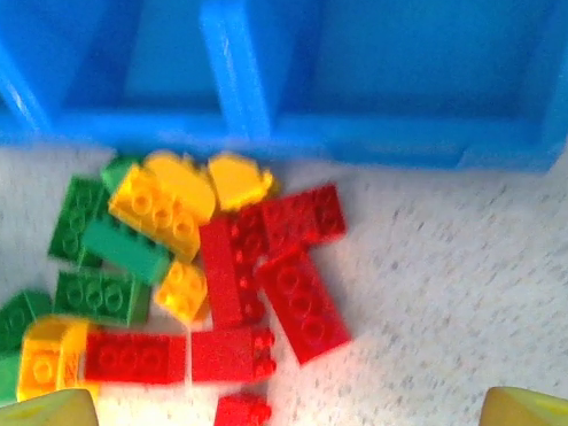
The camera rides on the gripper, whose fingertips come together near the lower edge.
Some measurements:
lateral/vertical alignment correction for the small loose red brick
Jog 2.4 centimeters to the left and 12.5 centimeters down.
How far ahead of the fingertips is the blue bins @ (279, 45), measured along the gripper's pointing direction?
The blue bins: 19.5 centimeters.
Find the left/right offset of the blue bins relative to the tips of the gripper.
My estimate is 0.3 centimeters to the left.
